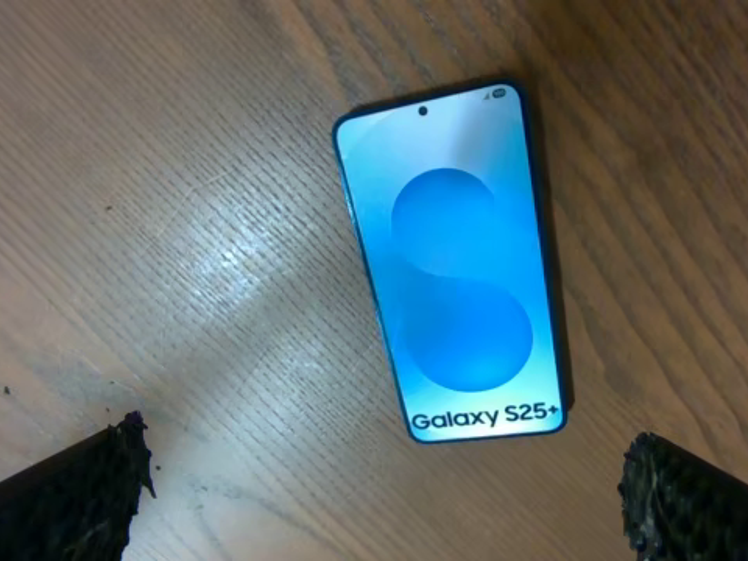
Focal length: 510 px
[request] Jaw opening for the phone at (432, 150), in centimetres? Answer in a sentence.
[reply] Edge to edge, the phone at (432, 150) spans 7.5 cm.
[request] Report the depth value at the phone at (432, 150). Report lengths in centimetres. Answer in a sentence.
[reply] The z-distance from the camera to the phone at (432, 150) is 19.8 cm.
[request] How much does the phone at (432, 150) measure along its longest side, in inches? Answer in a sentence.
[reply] The span of the phone at (432, 150) along its longest direction is 6.2 in.
